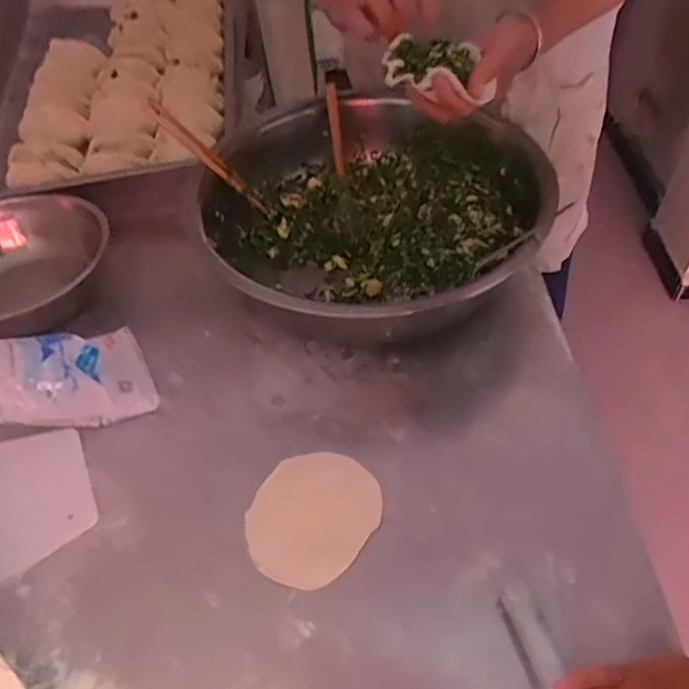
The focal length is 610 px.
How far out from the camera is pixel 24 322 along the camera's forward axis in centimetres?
77.1

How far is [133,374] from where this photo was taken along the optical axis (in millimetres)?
674

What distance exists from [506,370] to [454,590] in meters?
0.240

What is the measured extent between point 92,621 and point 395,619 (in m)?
0.264

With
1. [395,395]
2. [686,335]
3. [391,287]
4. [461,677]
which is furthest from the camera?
[686,335]

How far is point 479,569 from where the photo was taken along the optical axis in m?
0.520

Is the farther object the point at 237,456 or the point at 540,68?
the point at 540,68

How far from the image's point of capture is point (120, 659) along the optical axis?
0.504m

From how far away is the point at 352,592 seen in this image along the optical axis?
0.508 meters

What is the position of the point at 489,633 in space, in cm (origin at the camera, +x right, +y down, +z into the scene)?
(12.1, 24.1, 48.3)

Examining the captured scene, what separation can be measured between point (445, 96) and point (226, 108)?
422mm

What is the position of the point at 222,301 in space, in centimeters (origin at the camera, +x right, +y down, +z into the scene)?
(-14.6, -4.9, 76.8)

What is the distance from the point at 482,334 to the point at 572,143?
36.0cm

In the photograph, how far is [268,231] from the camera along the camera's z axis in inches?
31.71

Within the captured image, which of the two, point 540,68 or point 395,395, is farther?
point 540,68

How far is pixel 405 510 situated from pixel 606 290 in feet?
4.446

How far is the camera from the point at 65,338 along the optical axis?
2.104 feet

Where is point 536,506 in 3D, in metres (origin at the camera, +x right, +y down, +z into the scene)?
(0.182, 0.154, 0.557)

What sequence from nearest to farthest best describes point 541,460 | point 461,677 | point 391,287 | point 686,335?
1. point 461,677
2. point 541,460
3. point 391,287
4. point 686,335

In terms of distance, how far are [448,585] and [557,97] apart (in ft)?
2.030

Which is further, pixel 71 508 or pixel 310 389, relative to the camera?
pixel 310 389

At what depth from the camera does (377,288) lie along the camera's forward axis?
2.456ft

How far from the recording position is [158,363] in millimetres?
710
